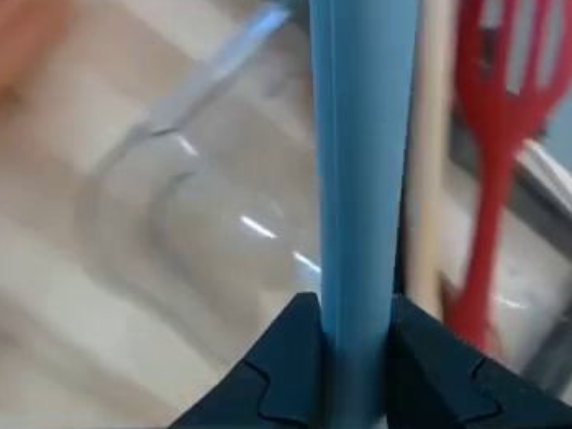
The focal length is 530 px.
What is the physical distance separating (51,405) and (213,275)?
0.109m

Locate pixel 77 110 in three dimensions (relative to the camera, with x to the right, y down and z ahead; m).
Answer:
(-0.111, -0.056, 0.293)

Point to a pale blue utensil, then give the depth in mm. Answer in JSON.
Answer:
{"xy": [356, 135], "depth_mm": 77}

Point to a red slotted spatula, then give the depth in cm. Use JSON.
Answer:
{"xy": [505, 87], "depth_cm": 22.6}

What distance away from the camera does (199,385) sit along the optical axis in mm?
299

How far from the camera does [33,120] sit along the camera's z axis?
0.948ft

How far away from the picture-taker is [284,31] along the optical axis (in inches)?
12.31

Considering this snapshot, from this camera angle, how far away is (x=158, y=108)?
0.984 feet

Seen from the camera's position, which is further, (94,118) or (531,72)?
(94,118)

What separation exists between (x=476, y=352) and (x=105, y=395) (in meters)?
0.259

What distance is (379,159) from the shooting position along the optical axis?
7.9 cm

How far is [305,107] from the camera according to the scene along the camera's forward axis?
314 mm

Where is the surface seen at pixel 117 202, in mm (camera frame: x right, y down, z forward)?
(-91, -7, 295)

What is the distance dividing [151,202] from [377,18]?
0.797 feet

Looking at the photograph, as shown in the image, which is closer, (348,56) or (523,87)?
(348,56)

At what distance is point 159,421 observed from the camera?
11.61 inches

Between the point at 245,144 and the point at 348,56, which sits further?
the point at 245,144

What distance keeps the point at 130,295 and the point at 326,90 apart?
0.799 ft

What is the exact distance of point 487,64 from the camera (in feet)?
0.738
